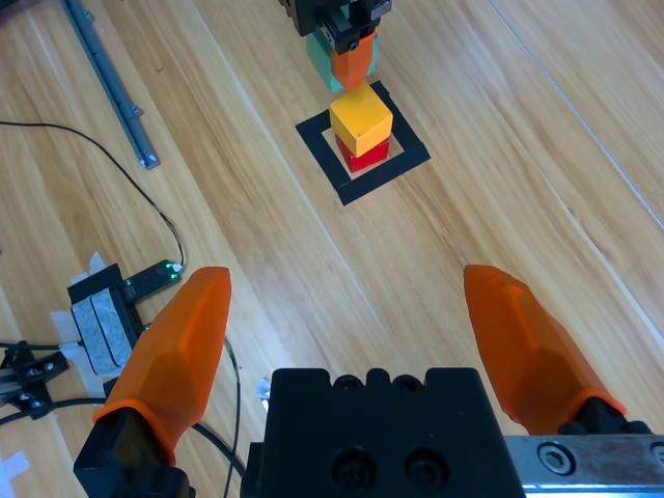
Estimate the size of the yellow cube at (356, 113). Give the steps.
True span ~ 5.2 cm
Edges: (344, 95), (378, 145)
Span in pixels = sqrt((378 - 344)**2 + (145 - 95)**2) = 60 px
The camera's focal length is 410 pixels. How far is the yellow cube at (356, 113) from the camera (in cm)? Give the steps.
Depth = focal length * true span / span in pixels = 410 * 5.2 / 60 = 35.5 cm
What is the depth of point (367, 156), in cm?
38.9
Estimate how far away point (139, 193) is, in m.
0.422
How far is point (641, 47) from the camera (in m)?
0.425
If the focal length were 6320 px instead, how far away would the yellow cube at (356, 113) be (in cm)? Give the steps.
Depth = focal length * true span / span in pixels = 6320 * 5.2 / 60 = 547.7 cm
